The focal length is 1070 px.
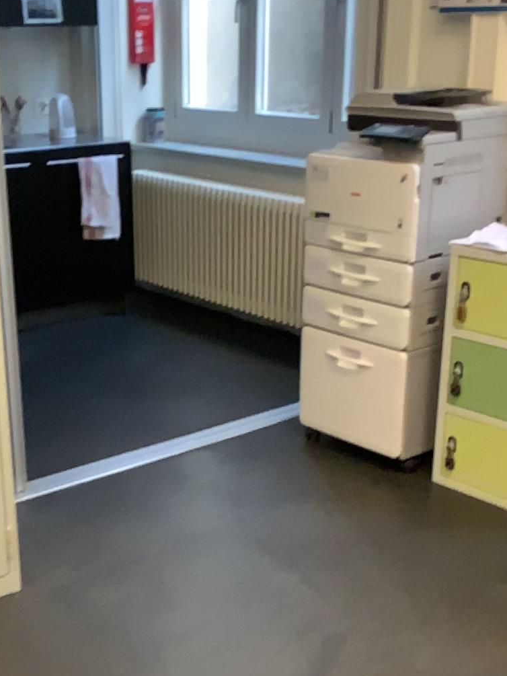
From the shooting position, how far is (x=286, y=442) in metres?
3.98

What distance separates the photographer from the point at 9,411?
2.81 m

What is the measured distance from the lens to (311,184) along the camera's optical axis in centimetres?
382

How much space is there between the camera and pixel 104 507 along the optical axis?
3.40 meters

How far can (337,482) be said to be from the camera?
3.63 meters

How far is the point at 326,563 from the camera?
307 cm

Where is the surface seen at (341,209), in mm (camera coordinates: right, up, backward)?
(300, 434, -3712)

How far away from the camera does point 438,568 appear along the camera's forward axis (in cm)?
306

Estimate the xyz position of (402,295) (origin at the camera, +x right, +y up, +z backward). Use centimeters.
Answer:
(48, 14, -354)

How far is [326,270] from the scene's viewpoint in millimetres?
3797

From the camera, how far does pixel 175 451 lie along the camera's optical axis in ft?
12.6

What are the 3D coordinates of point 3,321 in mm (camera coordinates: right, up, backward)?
(-646, 45, -2738)
